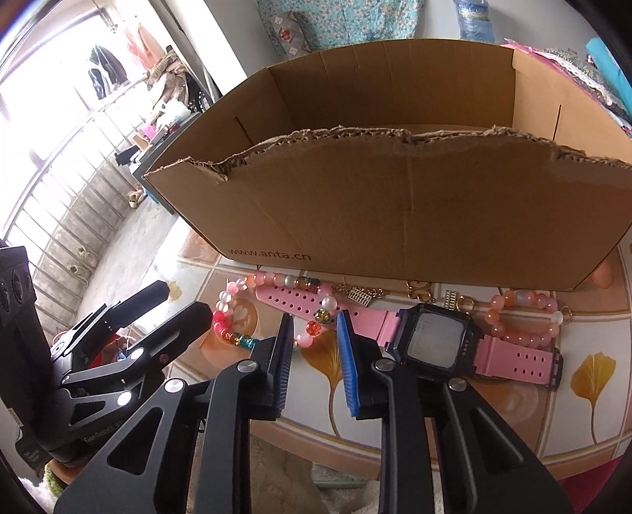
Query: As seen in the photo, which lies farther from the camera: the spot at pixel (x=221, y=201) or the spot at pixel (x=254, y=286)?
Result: spot at pixel (x=254, y=286)
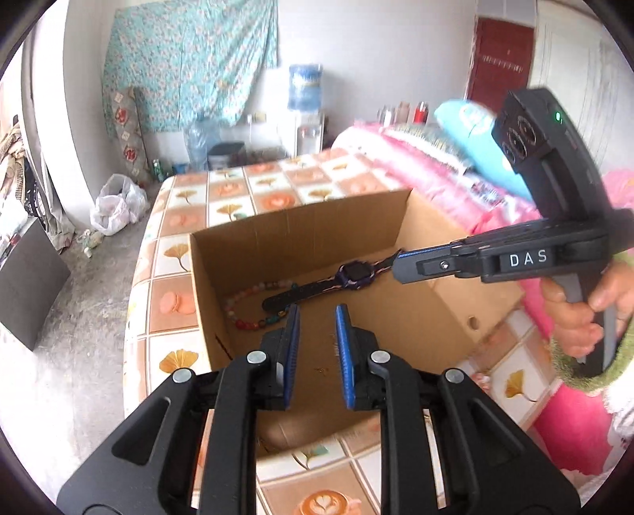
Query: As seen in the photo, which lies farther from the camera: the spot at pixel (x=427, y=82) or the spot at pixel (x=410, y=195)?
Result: spot at pixel (x=427, y=82)
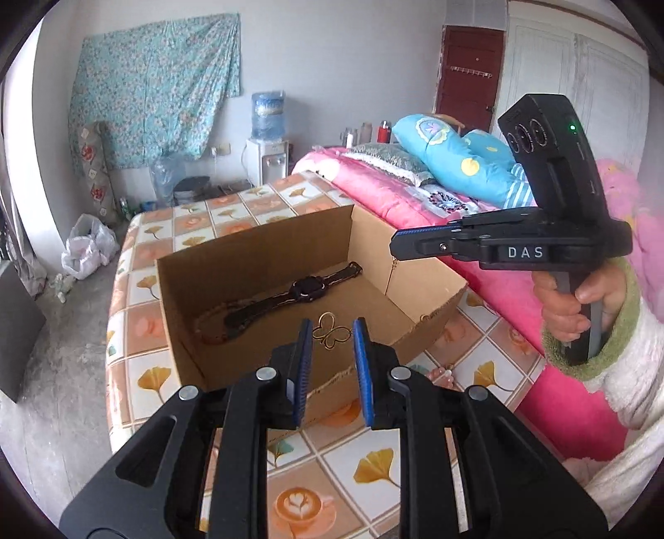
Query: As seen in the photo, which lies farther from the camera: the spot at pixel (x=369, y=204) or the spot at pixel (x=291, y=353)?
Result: spot at pixel (x=369, y=204)
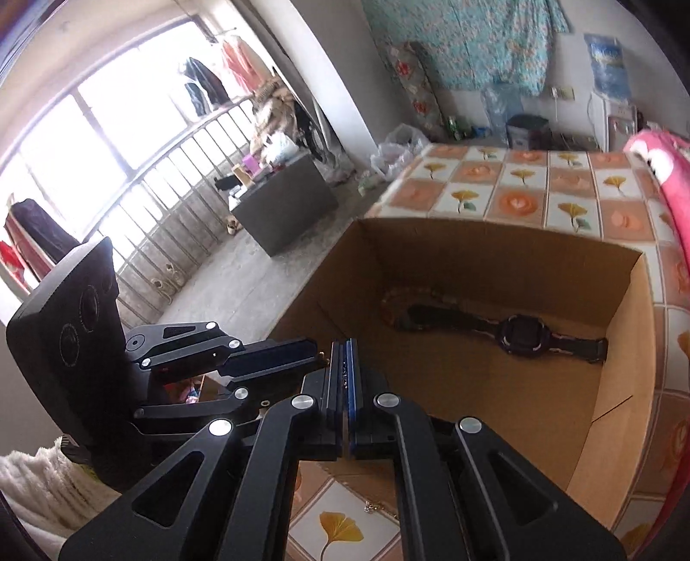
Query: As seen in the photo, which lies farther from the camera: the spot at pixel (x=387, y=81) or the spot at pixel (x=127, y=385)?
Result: spot at pixel (x=387, y=81)
